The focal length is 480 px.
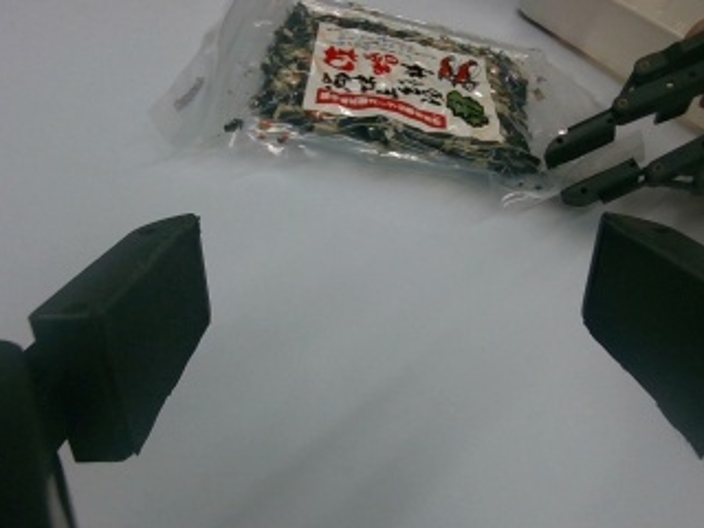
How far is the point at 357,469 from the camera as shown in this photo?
0.17 m

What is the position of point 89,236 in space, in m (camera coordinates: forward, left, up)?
(0.213, 0.115, 0.012)

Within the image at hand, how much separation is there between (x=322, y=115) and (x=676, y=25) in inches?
15.39

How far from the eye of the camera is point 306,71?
0.29 m

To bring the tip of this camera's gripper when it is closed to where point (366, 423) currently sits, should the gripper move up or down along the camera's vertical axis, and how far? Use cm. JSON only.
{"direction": "down", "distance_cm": 6.6}

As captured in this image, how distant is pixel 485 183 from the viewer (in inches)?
10.90

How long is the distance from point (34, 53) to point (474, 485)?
325 millimetres

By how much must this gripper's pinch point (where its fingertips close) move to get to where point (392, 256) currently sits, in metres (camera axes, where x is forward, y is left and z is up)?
(0.128, -0.012, -0.001)

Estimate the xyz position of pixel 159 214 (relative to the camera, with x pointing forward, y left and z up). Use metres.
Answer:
(0.226, 0.090, 0.023)

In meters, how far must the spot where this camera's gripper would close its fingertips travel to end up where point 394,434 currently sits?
0.10

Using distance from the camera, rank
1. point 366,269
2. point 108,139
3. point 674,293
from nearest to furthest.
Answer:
point 674,293 < point 366,269 < point 108,139

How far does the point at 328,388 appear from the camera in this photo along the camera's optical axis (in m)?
0.19

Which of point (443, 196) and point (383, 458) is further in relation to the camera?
point (443, 196)

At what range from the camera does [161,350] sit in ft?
0.26

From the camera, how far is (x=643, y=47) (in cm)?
35.4

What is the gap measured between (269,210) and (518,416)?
14.9 centimetres

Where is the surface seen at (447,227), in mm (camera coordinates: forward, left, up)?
(253, -51, 19)

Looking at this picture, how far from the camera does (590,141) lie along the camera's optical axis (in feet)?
0.88

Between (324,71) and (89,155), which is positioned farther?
(324,71)

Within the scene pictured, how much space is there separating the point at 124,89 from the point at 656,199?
334mm

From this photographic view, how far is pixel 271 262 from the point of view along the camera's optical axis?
0.723 ft

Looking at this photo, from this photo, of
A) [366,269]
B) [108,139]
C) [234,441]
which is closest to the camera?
[234,441]

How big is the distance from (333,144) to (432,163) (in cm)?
5.6

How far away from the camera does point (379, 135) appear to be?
0.26 m

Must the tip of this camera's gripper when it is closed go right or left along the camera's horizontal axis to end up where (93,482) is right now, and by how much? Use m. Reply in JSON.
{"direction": "left", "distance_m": 0.092}

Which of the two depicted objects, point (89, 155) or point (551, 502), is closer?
point (551, 502)

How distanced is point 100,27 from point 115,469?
27.7 centimetres
